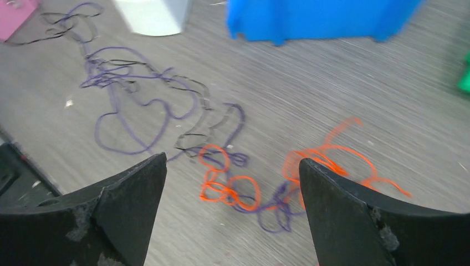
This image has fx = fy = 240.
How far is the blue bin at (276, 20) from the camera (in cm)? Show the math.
Physical span ≈ 21.9 cm
Edges: (226, 22), (405, 22)
Span in the image = 405 - 226 = 179 px
Distance = focal length * physical span / span in the image = 240 * 21.9 / 179 = 29.4 cm
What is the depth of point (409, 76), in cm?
30.1
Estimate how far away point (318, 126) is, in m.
0.303
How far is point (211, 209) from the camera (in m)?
0.296
